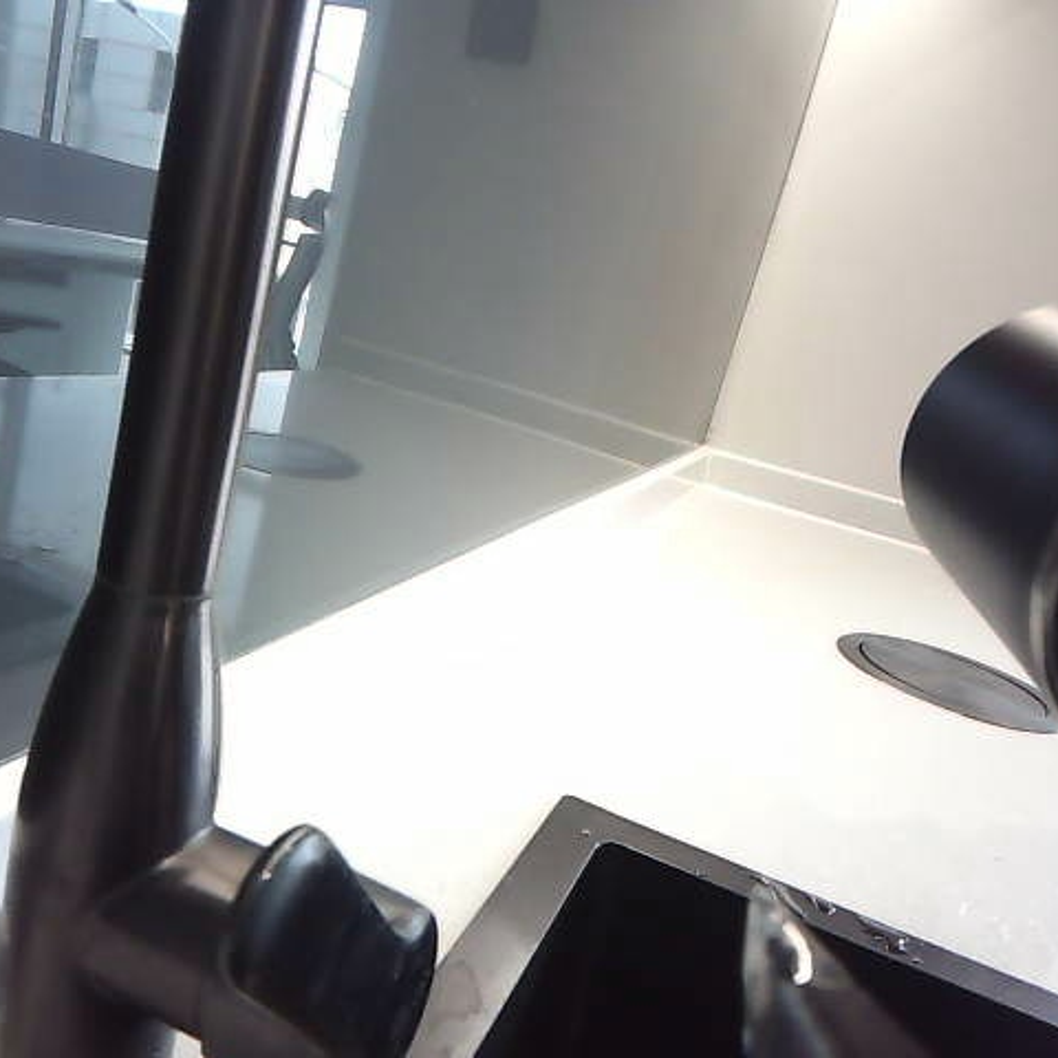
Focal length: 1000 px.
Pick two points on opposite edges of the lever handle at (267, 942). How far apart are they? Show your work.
Real size ≈ 6.9 cm
Opposite edges: (89, 942), (435, 942)
Size in pixels = 435 - 89 = 346 px
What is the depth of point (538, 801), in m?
0.458
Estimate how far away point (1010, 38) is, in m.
1.186
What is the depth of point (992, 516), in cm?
22.2
